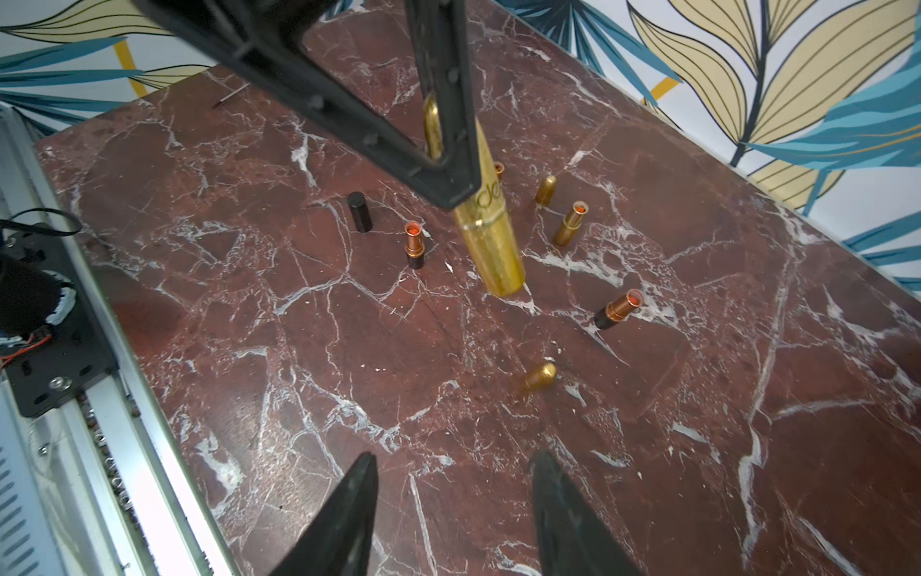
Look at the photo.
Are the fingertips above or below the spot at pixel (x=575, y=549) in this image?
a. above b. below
a.
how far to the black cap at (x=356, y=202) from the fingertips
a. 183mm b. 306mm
b.
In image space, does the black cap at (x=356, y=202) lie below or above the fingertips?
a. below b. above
b.
